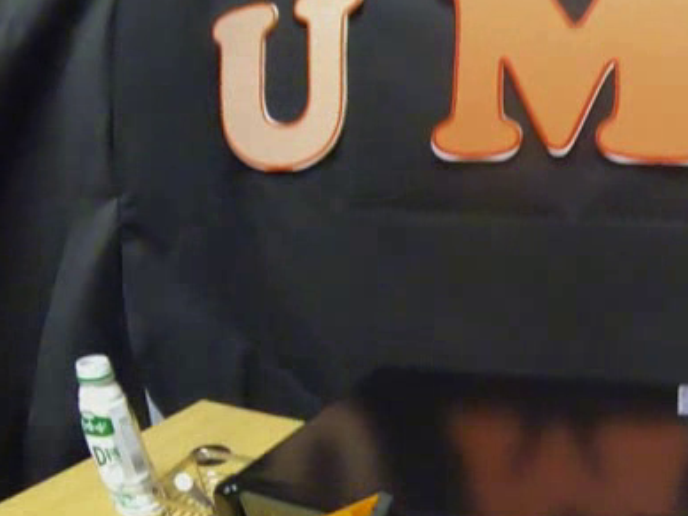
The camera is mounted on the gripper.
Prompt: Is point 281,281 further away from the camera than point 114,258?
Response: no

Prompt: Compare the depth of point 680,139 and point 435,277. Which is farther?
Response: point 435,277

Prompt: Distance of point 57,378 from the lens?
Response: approx. 92.5 cm

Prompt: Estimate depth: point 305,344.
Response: approx. 79.8 cm

